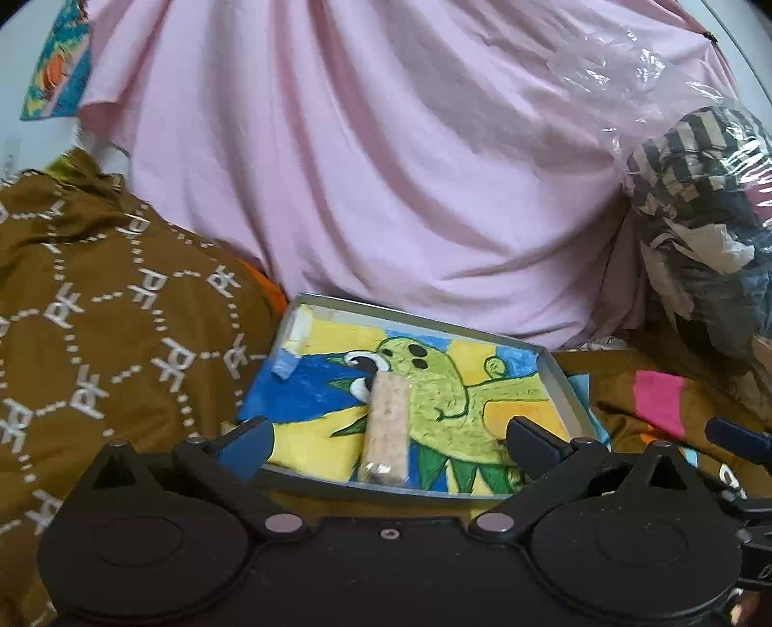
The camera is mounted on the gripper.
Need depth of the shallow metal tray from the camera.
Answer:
42.7 cm.
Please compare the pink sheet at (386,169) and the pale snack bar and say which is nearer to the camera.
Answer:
The pale snack bar.
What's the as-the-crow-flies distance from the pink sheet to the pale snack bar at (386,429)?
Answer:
32.3 cm.
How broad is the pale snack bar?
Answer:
3.7 cm.
